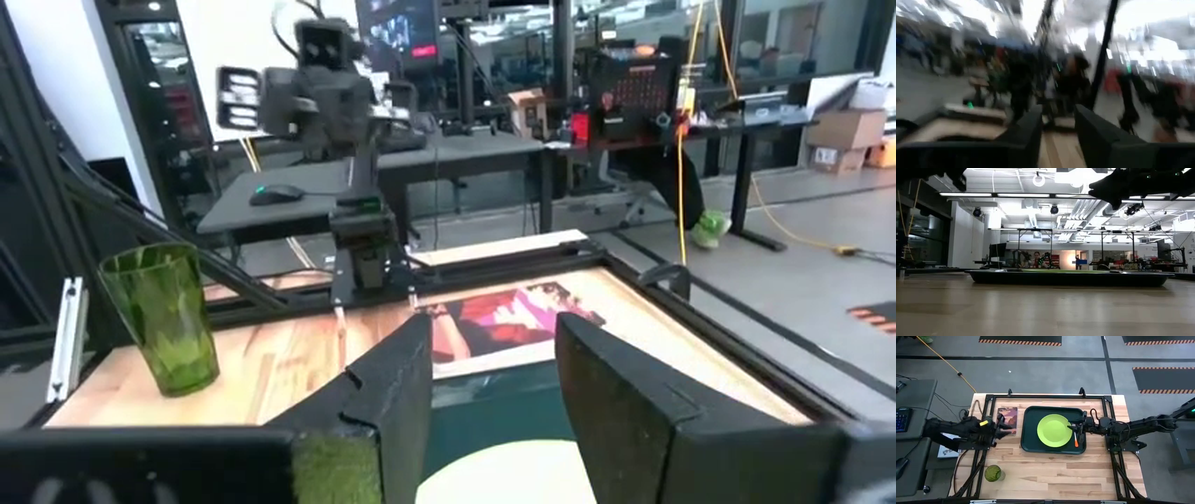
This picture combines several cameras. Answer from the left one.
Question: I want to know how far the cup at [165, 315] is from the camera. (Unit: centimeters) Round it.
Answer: 47 cm

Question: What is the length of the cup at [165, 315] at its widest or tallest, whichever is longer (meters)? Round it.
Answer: 0.17 m

